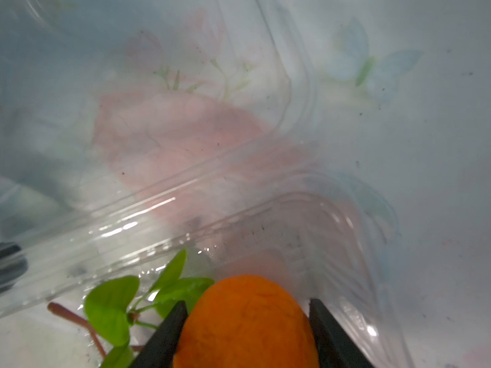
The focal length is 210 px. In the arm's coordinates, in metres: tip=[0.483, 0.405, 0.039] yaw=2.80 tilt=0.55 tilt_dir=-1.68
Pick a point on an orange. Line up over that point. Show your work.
Orange: at (247, 326)
Going straight down, the gripper lands at: (244, 308)
Gap right in the picture ≈ 0.005 m
Gap up in the picture ≈ 0.005 m, ignoring height (the point only appears below the landing spot because of the viewpoint)
Picture right, in the arm's axes = (cos(yaw), sin(yaw)) = (cos(2.80), sin(2.80)) = (-0.942, 0.335)
Picture up, in the arm's axes = (-sin(yaw), cos(yaw)) = (-0.335, -0.942)
Move = gap right · picture right + gap up · picture up = 0.005 · (-0.942, 0.335) + 0.005 · (-0.335, -0.942) = (-0.006, -0.003) m
Target = tip + move = (0.483, 0.405) + (-0.006, -0.003) = (0.477, 0.402) m
Length of the move = √((-0.006)² + (-0.003)²) = 0.007 m
Already lined up (within 0.02 m)? 0.007 < 0.02, so yes
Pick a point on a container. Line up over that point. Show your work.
Container: at (133, 128)
Going straight down, the gripper lands at: (244, 308)
Gap right in the picture ≈ -0.071 m
Gap up in the picture ≈ 0.087 m
Picture right, in the arm's axes = (cos(yaw), sin(yaw)) = (cos(2.80), sin(2.80)) = (-0.942, 0.335)
Picture up, in the arm's axes = (-sin(yaw), cos(yaw)) = (-0.335, -0.942)
Move = gap right · picture right + gap up · picture up = -0.071 · (-0.942, 0.335) + 0.087 · (-0.335, -0.942) = (0.038, -0.106) m
Target = tip + move = (0.483, 0.405) + (0.038, -0.106) = (0.521, 0.299) m
Length of the move = √(0.038² + (-0.106)²) = 0.113 m
Already lined up (within 0.02 m)? 0.113 ≥ 0.02, so no
